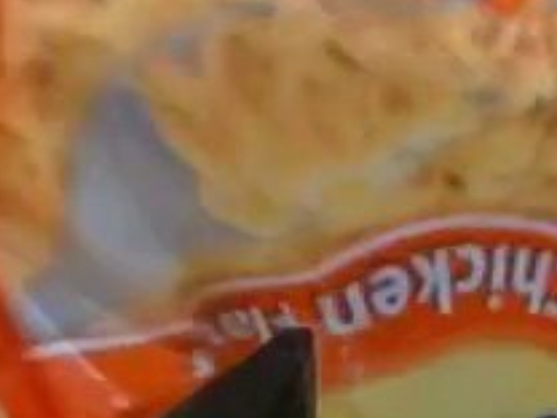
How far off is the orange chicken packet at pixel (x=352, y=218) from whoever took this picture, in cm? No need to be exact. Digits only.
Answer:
14
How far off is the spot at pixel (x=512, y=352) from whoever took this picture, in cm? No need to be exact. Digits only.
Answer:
15
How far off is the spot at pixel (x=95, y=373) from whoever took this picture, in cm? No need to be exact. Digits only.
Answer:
15
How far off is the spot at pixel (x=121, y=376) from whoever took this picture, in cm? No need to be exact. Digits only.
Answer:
15
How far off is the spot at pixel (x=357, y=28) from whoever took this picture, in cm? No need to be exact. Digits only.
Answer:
14
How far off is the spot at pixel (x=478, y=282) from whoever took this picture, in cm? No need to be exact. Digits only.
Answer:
14
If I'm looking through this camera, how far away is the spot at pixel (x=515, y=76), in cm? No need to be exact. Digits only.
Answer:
14
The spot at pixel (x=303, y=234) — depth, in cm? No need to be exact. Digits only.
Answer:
14
